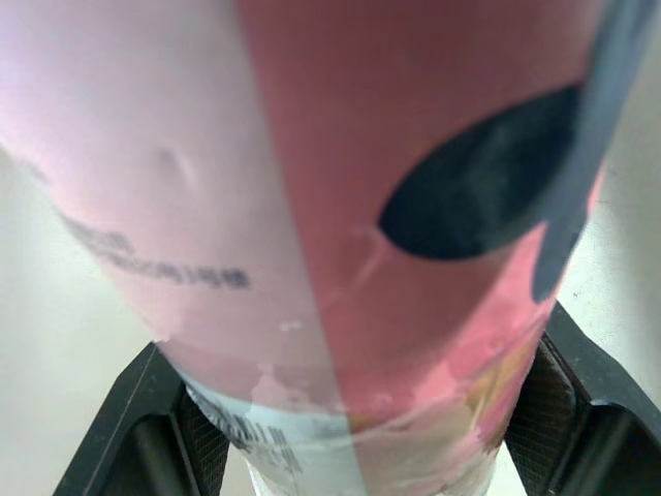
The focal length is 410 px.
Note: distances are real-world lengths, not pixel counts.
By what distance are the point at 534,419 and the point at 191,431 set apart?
0.185ft

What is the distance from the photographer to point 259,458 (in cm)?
6.4

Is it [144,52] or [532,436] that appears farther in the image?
[532,436]

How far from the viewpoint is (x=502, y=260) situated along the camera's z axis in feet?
0.17

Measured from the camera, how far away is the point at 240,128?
0.04 metres

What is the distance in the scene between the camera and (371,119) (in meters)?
0.04

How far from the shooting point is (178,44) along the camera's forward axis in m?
0.04

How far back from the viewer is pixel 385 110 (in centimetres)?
3.9

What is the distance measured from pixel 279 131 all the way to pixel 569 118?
1.56 inches

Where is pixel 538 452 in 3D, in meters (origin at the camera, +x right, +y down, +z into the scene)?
(0.034, 0.034, 0.067)

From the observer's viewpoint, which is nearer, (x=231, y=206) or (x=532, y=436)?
(x=231, y=206)

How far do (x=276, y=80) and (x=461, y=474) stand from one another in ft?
0.22

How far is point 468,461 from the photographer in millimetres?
66

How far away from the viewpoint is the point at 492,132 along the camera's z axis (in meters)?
0.04

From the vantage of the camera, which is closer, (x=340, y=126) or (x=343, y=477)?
(x=340, y=126)

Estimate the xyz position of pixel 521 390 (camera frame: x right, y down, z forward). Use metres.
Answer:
(0.033, 0.025, 0.070)
